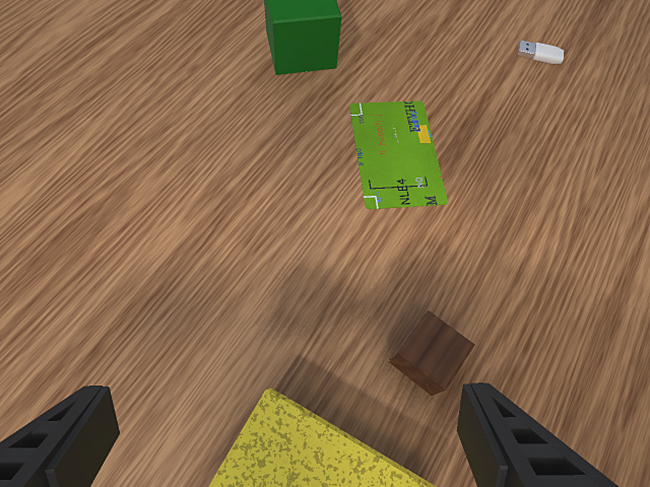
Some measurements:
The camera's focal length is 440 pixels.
1. Tell me how far into the scene the cube at [303, 35] sits, measured from the camera. I need it in centimetres. Format: JSON
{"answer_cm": 29.4}
2. Tell me how far into the scene the card at [396, 155] sits, measured from the camera. I need it in centimetres. Format: JSON
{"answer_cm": 29.7}
3. Tell me how far into the scene the surface at [358, 238] sits, measured from the camera. I need it in centimetres. Format: JSON
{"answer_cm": 27.0}
4. Tell me how far into the scene the USB stick at [540, 52] sits, measured from the camera. I need it in centimetres. Format: JSON
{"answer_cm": 33.7}
5. Tell me how far into the scene the block at [432, 354] sits, measured from the camera. I need it in centimetres. Format: JSON
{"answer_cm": 21.5}
6. Tell me how far into the scene the surface at [579, 400] sits, measured from the camera. I need it in centimetres. Format: JSON
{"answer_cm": 23.7}
